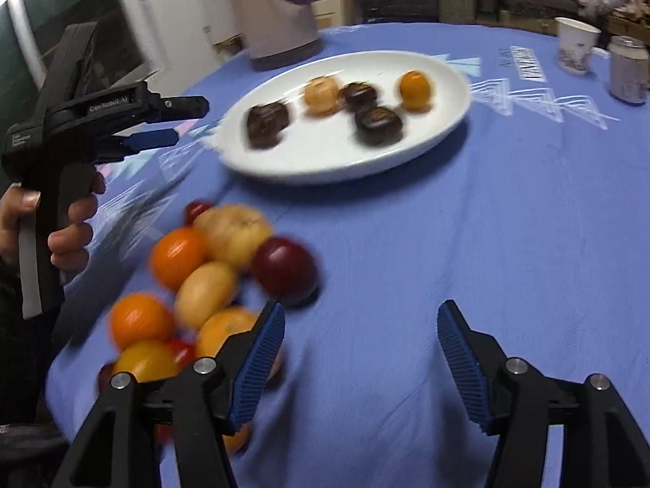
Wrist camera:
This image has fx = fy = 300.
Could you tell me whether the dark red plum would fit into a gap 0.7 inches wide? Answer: no
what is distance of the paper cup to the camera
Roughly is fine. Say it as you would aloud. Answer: twelve inches
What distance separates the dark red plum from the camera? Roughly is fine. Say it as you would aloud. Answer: six inches
